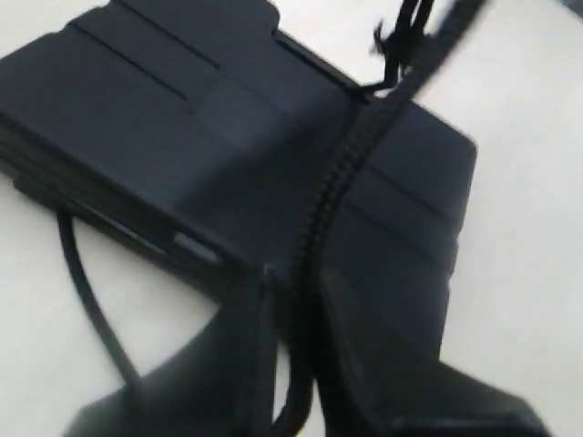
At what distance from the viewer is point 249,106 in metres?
0.279

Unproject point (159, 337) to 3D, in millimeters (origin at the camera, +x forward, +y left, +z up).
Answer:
(241, 69, -75)

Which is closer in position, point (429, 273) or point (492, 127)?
point (429, 273)

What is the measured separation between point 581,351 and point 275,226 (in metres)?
0.279

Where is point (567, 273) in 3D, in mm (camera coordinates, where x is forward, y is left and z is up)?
(401, -246, -67)

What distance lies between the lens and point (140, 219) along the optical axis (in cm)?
22.4

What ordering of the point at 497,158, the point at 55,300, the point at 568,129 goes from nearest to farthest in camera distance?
the point at 55,300 < the point at 497,158 < the point at 568,129

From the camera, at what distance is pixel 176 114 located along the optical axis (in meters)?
0.252

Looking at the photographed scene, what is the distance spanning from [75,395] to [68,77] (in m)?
0.158

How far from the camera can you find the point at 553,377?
323 millimetres

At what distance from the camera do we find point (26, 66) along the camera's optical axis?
0.758 ft

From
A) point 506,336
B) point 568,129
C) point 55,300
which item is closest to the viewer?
point 55,300

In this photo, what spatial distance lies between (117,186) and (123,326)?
3.02 inches

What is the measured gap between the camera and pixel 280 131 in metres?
0.278

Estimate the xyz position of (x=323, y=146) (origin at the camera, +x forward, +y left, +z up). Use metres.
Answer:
(0.287, -0.022, 0.033)

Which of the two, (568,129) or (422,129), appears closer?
(422,129)

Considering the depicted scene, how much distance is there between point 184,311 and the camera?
25.3 cm

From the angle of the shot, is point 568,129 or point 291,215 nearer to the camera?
point 291,215

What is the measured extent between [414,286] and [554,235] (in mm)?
247

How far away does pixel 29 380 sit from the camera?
0.693 ft

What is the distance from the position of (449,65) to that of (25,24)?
0.429 meters

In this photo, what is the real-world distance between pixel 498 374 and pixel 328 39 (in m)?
0.337

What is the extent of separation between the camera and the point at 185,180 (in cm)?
23.2
